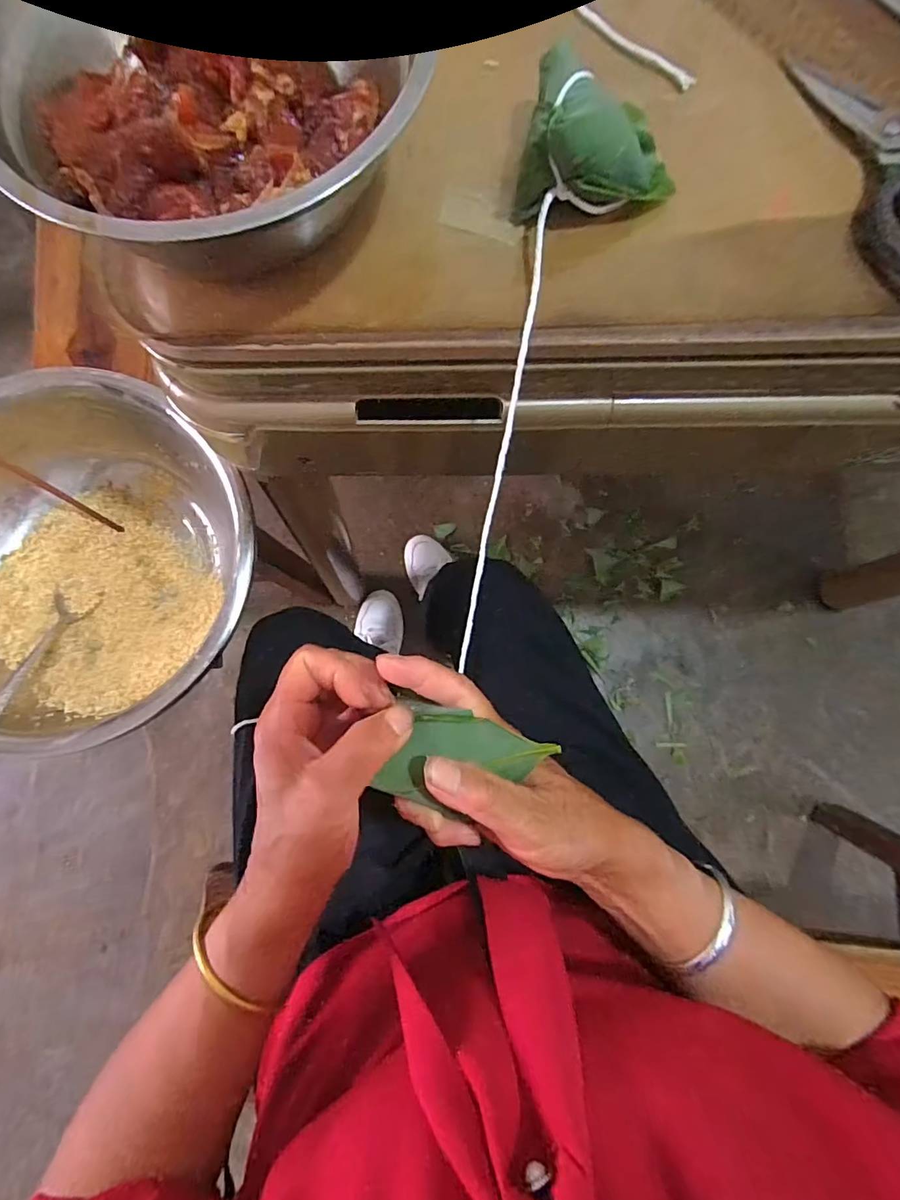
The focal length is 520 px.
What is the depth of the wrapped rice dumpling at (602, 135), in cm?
25.1
